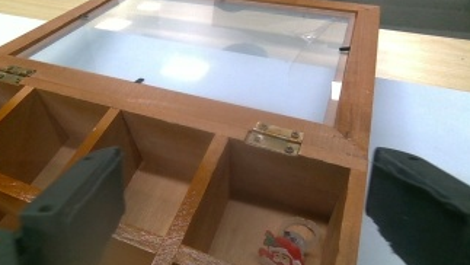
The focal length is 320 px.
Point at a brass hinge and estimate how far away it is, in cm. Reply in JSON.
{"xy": [277, 137], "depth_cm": 15.3}
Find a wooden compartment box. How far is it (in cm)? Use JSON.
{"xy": [127, 107], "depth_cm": 17.3}
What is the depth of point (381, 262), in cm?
15.9
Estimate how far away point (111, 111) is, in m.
0.171
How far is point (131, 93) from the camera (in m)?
0.182
